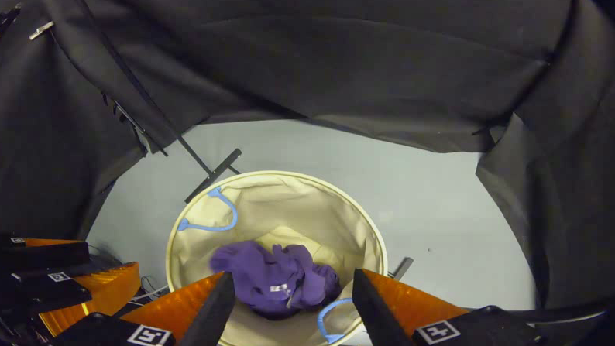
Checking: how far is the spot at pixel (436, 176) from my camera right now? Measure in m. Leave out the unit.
0.847
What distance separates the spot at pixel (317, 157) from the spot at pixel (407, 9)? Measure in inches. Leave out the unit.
25.2
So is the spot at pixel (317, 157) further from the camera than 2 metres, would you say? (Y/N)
N
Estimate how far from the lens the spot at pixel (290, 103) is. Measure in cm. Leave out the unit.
85.0
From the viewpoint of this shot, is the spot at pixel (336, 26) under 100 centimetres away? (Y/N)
Y
